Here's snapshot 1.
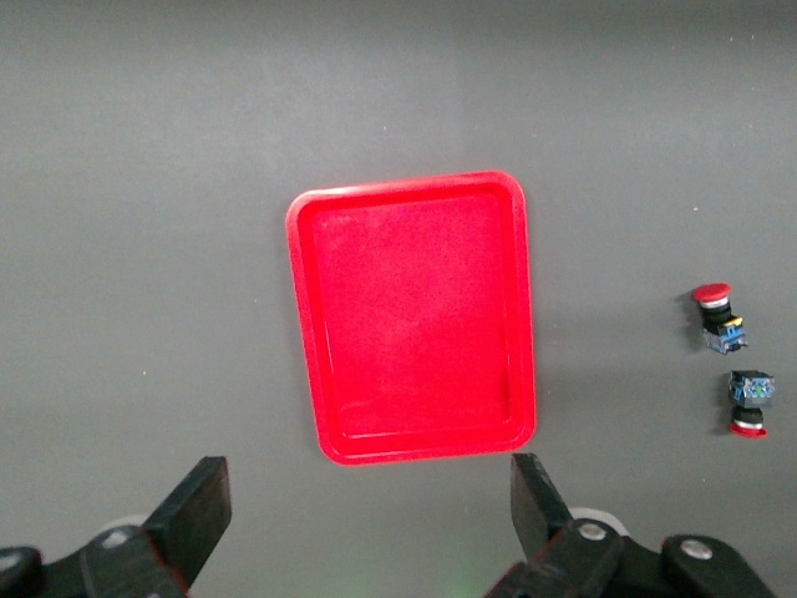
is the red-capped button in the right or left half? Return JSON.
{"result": "right"}
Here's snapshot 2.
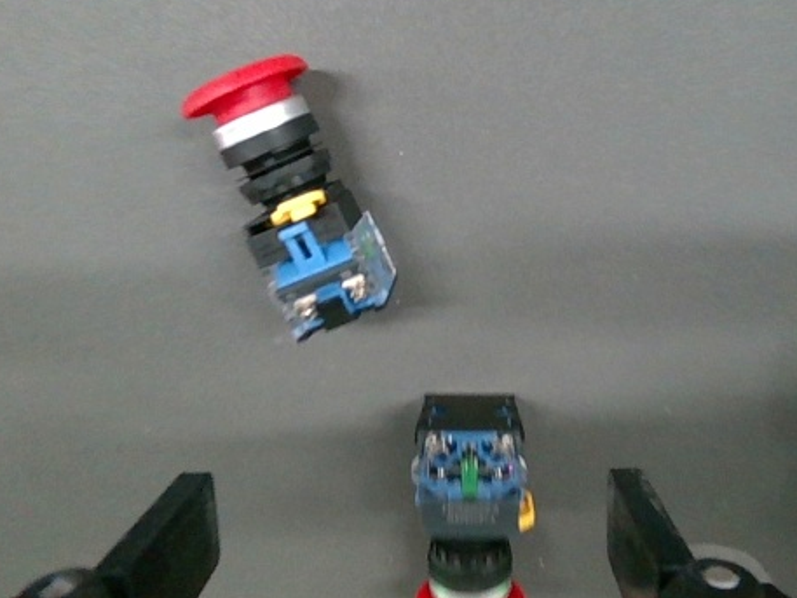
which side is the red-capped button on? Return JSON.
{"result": "left"}
